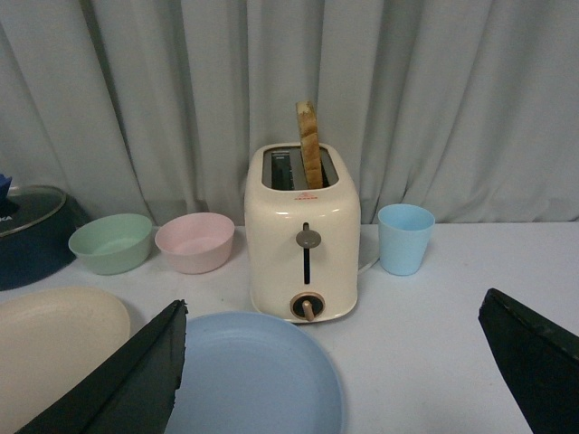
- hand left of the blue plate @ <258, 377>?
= no
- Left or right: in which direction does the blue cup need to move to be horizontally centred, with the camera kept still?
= left
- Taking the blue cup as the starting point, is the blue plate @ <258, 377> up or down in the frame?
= down
